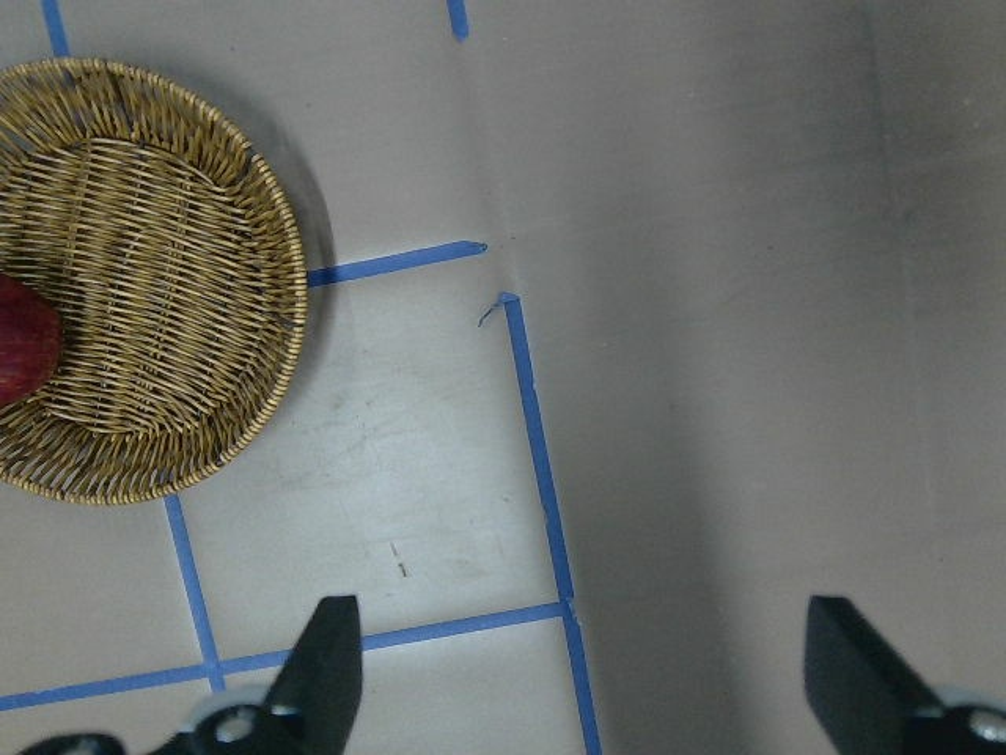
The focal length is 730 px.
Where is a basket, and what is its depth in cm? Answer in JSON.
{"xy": [148, 220], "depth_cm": 43.9}
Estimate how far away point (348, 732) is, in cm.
12.7
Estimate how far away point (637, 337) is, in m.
0.453
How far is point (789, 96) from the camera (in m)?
0.430
